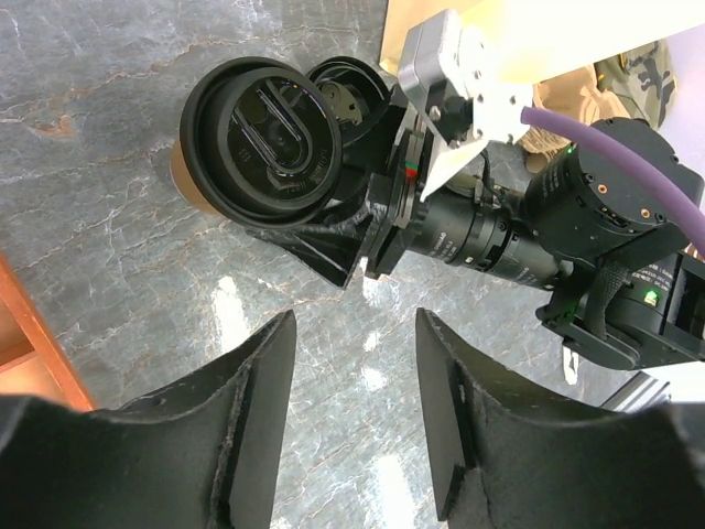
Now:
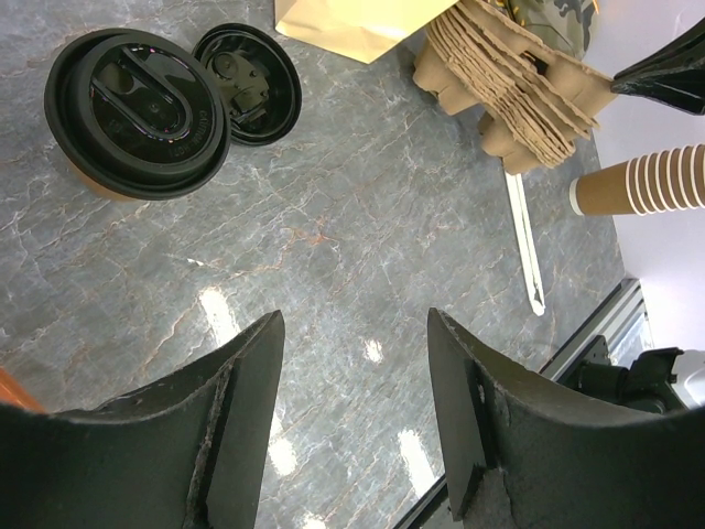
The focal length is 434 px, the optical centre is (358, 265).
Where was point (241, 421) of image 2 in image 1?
on the gripper
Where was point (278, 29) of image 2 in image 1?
[381, 65]
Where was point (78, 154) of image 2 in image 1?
[203, 177]
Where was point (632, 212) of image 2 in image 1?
hidden
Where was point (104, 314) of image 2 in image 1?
[171, 323]
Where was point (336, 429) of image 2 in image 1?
[363, 471]
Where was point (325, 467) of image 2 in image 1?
[345, 509]
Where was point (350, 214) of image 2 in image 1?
[415, 256]
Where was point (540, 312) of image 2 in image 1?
[572, 381]
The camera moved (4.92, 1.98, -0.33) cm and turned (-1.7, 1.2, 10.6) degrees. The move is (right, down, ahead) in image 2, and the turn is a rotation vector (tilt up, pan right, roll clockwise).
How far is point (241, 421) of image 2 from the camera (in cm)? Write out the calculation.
In image 1: it moves with the camera, so can't triangulate
Depth by eye ~ 9.6 cm
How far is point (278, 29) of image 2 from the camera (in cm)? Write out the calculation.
In image 1: (381, 65)
Lens distortion: small
With the camera's turn undone = (381, 65) rotated by (1.7, -1.2, -10.6) degrees = (333, 49)
Shift in x = 333 - 278 = 55 px
Pixels from centre = 333 - 358 = -25 px
Depth = (focal length * move right - pixels from centre * move ahead) / shift = (434 * 4.92 - (-25) * (-0.33)) / 55 = (2135.28 - 8.25) / 55 = 2127.03 / 55 = 38.7 cm
